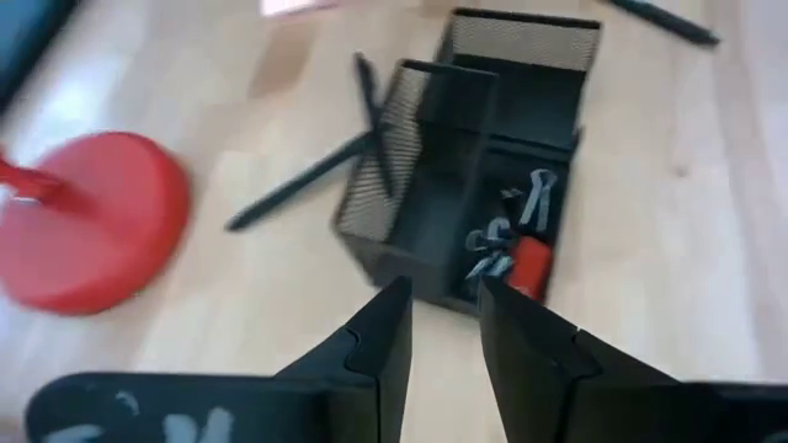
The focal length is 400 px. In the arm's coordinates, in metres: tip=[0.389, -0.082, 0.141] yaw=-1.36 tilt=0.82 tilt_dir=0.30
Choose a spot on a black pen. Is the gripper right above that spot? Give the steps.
Black pen: pixel (671, 25)
Going straight down, the gripper lands at: (439, 365)
Gap right in the image: about 0.203 m
Gap up in the image: about 0.261 m
Image right, in the arm's axes = (cos(yaw), sin(yaw)) = (cos(-1.36), sin(-1.36)) = (0.209, -0.978)
Image up, in the arm's axes = (-sin(yaw), cos(yaw)) = (0.978, 0.209)
Move = gap right * image right + gap up * image up = 0.203 * (0.209, -0.978) + 0.261 * (0.978, 0.209) = (0.298, -0.144) m
Target = tip + move = (0.389, -0.082) + (0.298, -0.144) = (0.687, -0.226) m
Distance to move = sqrt(0.298^2 + (-0.144)^2) = 0.331 m
Lined up (within 0.02 m)? 0.331 >= 0.02, so no
